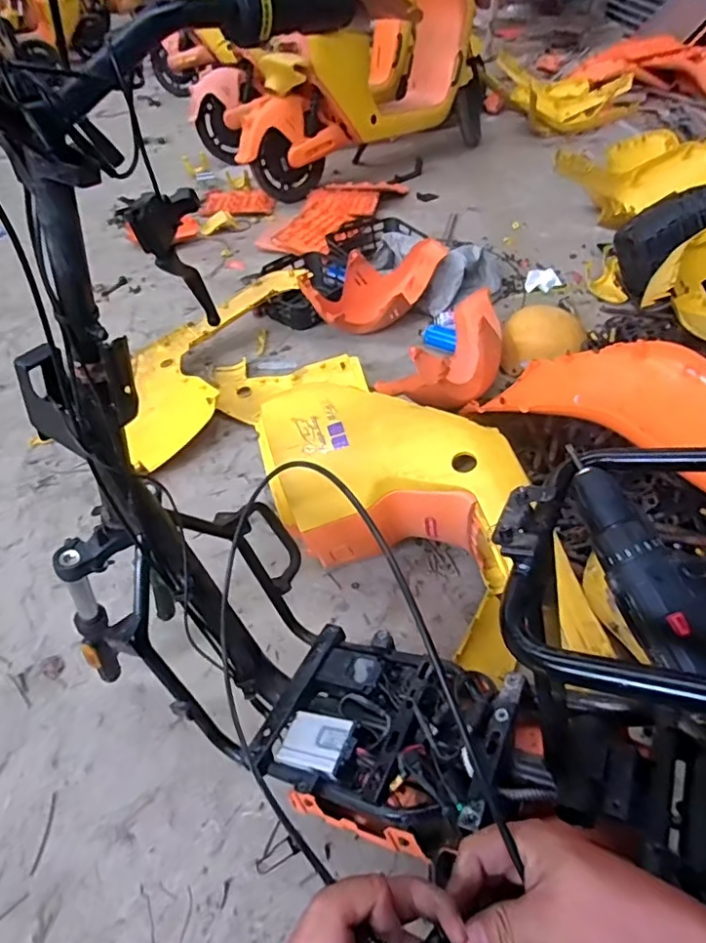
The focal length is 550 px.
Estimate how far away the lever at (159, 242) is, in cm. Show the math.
Endpoints: (141, 196), (219, 324)
Actual size ≈ 14.1 cm
Apparent size = √((219 − 141)² + (324 − 196)²) = 150 px
Distance = focal length × actual size ÷ apparent size = 550 × 14.1 ÷ 150 = 51.7 cm
